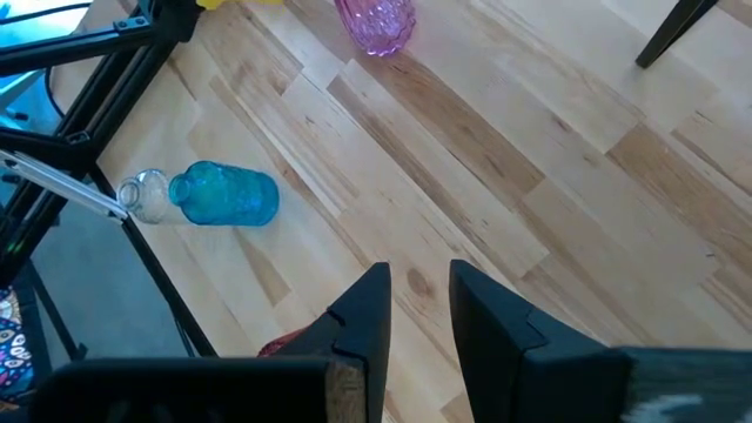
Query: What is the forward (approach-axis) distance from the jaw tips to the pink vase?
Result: 306mm
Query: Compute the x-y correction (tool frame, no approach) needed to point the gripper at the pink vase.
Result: left 15mm and up 100mm
